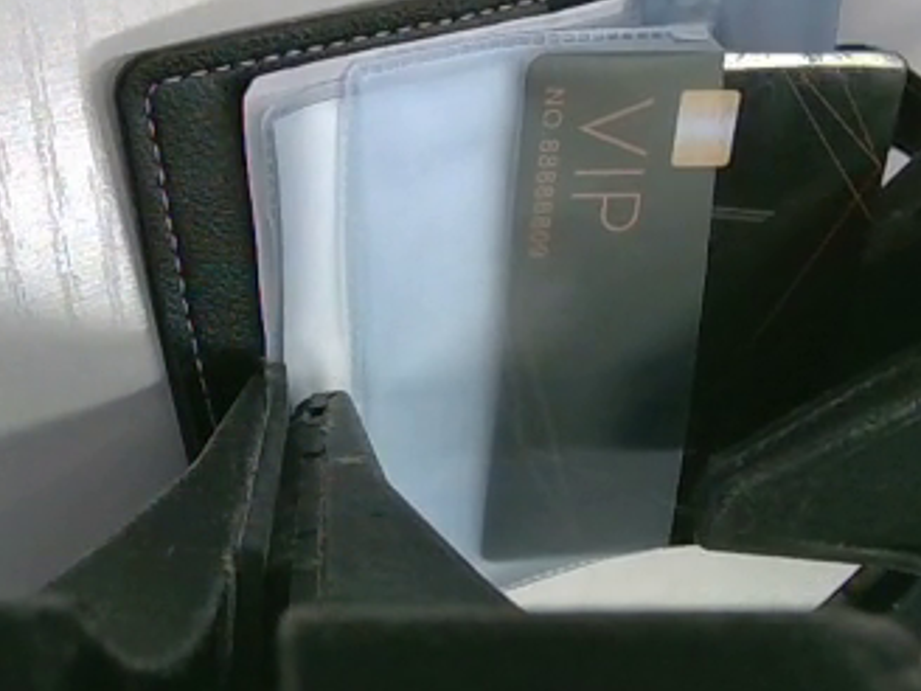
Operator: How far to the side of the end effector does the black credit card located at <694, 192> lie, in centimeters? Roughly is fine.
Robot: Estimate: 5 cm to the right.
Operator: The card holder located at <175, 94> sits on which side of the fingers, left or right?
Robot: Left.
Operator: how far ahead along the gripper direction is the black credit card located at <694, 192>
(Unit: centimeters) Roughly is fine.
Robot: Something like 2 cm.
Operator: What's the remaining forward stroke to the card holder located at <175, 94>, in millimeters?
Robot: Still 17 mm.
